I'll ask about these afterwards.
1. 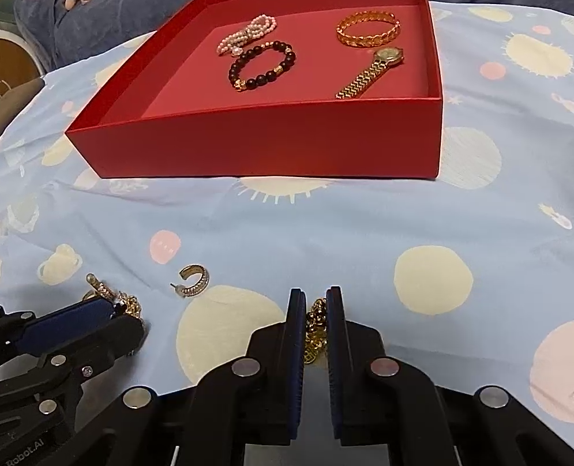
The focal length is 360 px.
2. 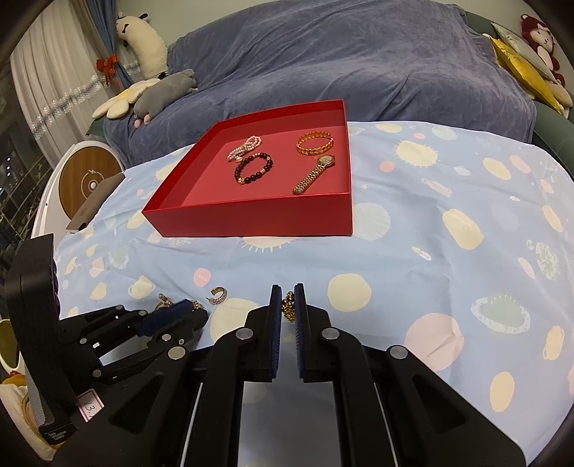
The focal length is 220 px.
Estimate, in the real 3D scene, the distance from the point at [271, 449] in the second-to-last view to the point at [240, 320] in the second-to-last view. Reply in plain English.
In the real scene, the point at [271, 449] in the second-to-last view and the point at [240, 320] in the second-to-last view are separated by 59 mm, point to point.
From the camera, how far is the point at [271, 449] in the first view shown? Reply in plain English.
Relative to the camera, the point at [271, 449] in the first view shown sits at a depth of 121 mm.
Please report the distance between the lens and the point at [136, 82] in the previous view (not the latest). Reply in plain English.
From where the picture was taken, the point at [136, 82] in the previous view (not the latest) is about 268 mm away.
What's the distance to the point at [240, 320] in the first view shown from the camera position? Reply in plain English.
The camera is separated from the point at [240, 320] in the first view shown by 156 mm.
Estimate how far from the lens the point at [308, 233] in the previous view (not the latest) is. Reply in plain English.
The point at [308, 233] in the previous view (not the latest) appears at a camera distance of 171 mm.
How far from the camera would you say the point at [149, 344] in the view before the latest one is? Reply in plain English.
The estimated depth of the point at [149, 344] in the view before the latest one from the camera is 159 mm.
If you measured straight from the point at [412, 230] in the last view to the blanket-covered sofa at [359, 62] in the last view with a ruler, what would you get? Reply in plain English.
A string stretched from the point at [412, 230] in the last view to the blanket-covered sofa at [359, 62] in the last view would measure 922 mm.
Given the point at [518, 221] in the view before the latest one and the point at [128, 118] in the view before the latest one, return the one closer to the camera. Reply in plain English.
Comparing the point at [518, 221] in the view before the latest one with the point at [128, 118] in the view before the latest one, the nearer to the camera is the point at [518, 221] in the view before the latest one.
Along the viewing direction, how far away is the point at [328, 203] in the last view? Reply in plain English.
The distance between the lens and the point at [328, 203] in the last view is 169 mm.
